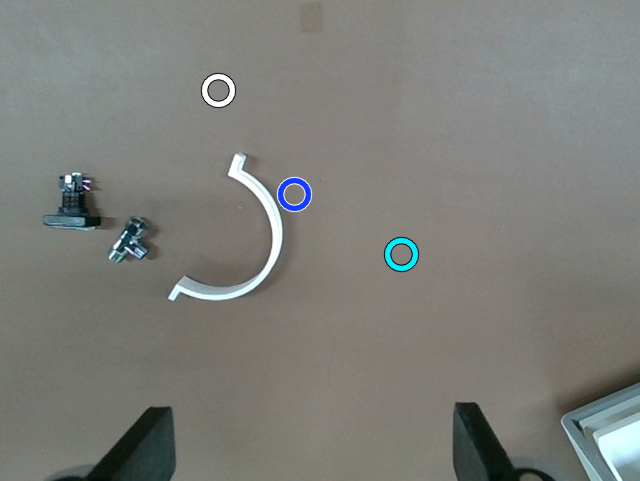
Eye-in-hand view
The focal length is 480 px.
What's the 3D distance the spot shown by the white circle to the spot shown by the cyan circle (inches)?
Approx. 10.9 inches.

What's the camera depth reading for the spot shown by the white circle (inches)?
Approx. 20.9 inches.

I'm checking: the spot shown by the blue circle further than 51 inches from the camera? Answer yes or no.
No.

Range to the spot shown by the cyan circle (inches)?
Approx. 21.9 inches.

